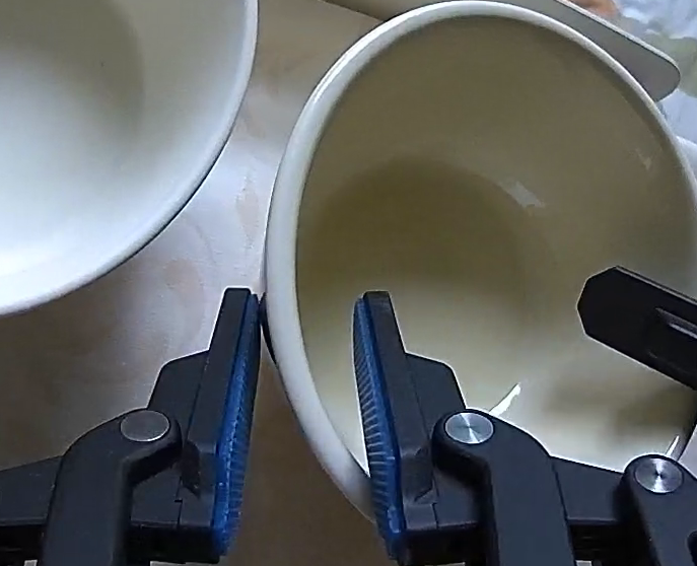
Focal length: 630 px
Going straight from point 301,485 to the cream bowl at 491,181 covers 0.092 metres.
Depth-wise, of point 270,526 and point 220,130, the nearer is point 220,130.
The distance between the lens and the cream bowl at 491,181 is 0.159 metres.
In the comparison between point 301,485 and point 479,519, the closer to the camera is point 479,519.
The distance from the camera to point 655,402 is 0.143 metres.
